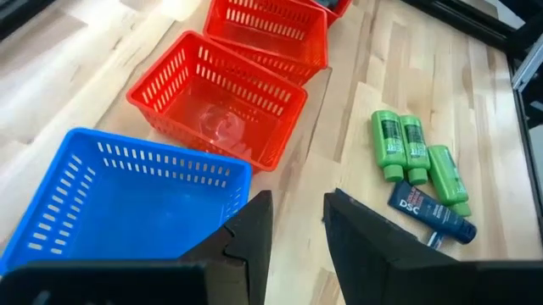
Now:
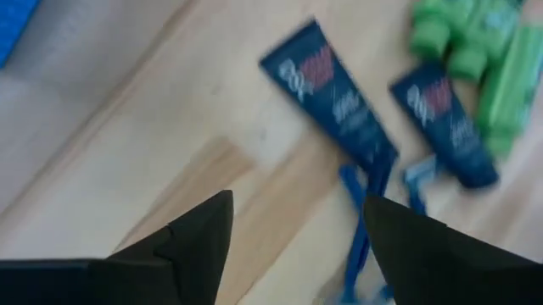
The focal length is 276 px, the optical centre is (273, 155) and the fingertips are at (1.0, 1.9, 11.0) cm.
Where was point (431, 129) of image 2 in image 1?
[420, 213]
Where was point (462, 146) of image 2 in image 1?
[443, 217]
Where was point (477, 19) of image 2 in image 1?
[408, 155]
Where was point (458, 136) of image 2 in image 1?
[437, 211]
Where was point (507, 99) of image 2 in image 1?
[449, 184]
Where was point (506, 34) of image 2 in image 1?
[426, 154]
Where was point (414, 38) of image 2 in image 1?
[386, 175]
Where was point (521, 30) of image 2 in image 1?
[430, 150]
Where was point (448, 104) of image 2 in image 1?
[421, 198]
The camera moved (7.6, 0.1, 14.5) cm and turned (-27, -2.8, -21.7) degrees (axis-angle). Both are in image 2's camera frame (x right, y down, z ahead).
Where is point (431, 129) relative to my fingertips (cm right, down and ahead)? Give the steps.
Same point in image 1: (420, 213)
Lens distortion: small, but the parallax is too slight for a reliable depth
Depth by eye ≈ 19.4 cm
Right of the camera = (x − centre x) × depth ÷ focal length = (431 − 273) × 19.4 ÷ 276 = 11.1 cm
Down from the camera = (y − centre y) × depth ÷ focal length = (129 − 155) × 19.4 ÷ 276 = -1.8 cm
From the fingertips = (right, down, depth) − fingertips = (11.1, -1.8, 19.4) − (1.0, 1.9, 11.0) = (10.1, -3.7, 8.4) cm
Between the fingers? no
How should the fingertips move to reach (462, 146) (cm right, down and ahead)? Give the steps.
Same point in image 1: (443, 217)
Lens distortion: small
Corrected for the turn = (443, 217) rotated by (27, 2.8, 21.7) degrees = (443, 149)
Parallax in x = 443 − 462 = -19 px
Pixels from centre = 443 − 273 = 170 px
Depth = (focal length × move right − pixels from centre × move ahead) ÷ parallax = (276 × 7.6 − 170 × 14.5) ÷ (-19) = (2097.6 − 2465) ÷ (-19) = -367.4 ÷ (-19) = 19.3 cm
Right of the camera ≈ 13.4 cm
Down from the camera ≈ -0.6 cm
From the fingertips = (right, down, depth) − fingertips = (13.4, -0.6, 19.3) − (1.0, 1.9, 11.0) = (12.4, -2.5, 8.3) cm
Between the fingers? no
